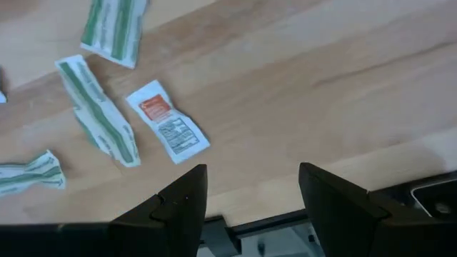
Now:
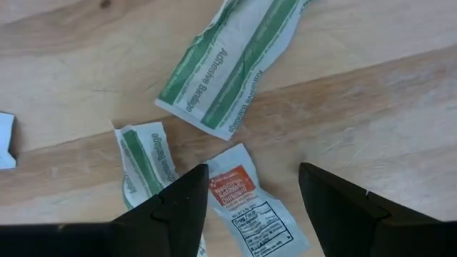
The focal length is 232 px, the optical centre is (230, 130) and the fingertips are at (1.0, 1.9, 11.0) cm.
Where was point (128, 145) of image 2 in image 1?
[66, 73]
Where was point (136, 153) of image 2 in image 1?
[73, 78]
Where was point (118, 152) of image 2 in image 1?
[61, 79]
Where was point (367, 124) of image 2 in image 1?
[222, 47]
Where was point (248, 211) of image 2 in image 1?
[168, 124]
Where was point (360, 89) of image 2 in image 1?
[208, 22]
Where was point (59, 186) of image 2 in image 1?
[36, 115]
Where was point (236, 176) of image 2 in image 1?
[157, 101]
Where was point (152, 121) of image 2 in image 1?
[76, 54]
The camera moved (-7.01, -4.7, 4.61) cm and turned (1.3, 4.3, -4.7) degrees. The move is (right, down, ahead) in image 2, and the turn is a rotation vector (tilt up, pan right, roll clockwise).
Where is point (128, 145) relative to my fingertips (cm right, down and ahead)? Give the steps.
Same point in image 1: (66, 73)
Lens distortion: small
With the camera's turn undone = (66, 73) rotated by (-1.3, -4.3, 4.7) degrees = (45, 61)
Disparity in y = 61 - 145 = -84 px
Pixels from centre = 61 - 130 = -69 px
Depth = (focal length × move down - pixels from centre × move ahead) / disparity = (232 × (-4.7) - (-69) × 4.61) / (-84) = (-1090.4 - (-318.09)) / (-84) = -772.31 / (-84) = 9.2 cm
Right of the camera = (x - centre x) × depth / focal length = (128 - 230) × 9.2 / 232 = -4.0 cm
Down from the camera = (y - centre y) × depth / focal length = (145 - 130) × 9.2 / 232 = 0.6 cm
From the fingertips = (right, down, depth) - fingertips = (-4.0, 0.6, 9.2) - (1.0, 1.9, 11.0) = (-5.0, -1.3, -1.8) cm
Would the fingertips close on that exact spot? no
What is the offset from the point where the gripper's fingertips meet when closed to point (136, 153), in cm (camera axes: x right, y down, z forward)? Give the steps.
Same point in image 1: (73, 78)
Lens distortion: small
With the camera's turn undone = (73, 78) rotated by (-1.3, -4.3, 4.7) degrees = (52, 67)
Disparity in y = 67 - 153 = -86 px
Pixels from centre = 67 - 130 = -63 px
Depth = (focal length × move down - pixels from centre × move ahead) / disparity = (232 × (-4.7) - (-63) × 4.61) / (-86) = (-1090.4 - (-290.43)) / (-86) = -799.97 / (-86) = 9.3 cm
Right of the camera = (x - centre x) × depth / focal length = (136 - 230) × 9.3 / 232 = -3.8 cm
Down from the camera = (y - centre y) × depth / focal length = (153 - 130) × 9.3 / 232 = 0.9 cm
From the fingertips = (right, down, depth) - fingertips = (-3.8, 0.9, 9.3) - (1.0, 1.9, 11.0) = (-4.8, -1.0, -1.7) cm
Would the fingertips close on that exact spot? maybe
